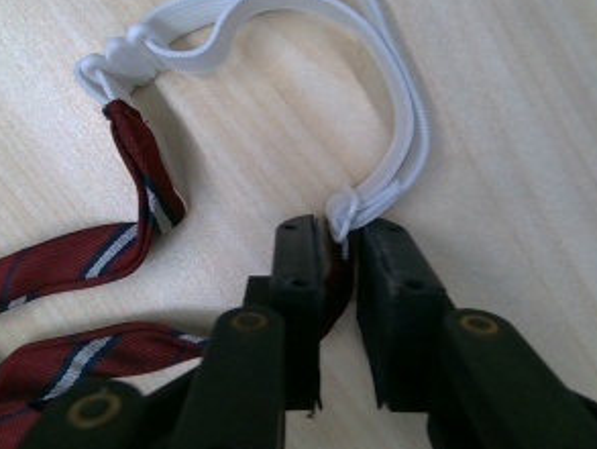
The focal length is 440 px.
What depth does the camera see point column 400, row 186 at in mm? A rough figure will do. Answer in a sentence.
That's 105mm.
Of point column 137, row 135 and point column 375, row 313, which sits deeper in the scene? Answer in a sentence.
Point column 137, row 135 is farther.
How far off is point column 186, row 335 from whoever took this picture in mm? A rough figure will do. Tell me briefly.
110mm.
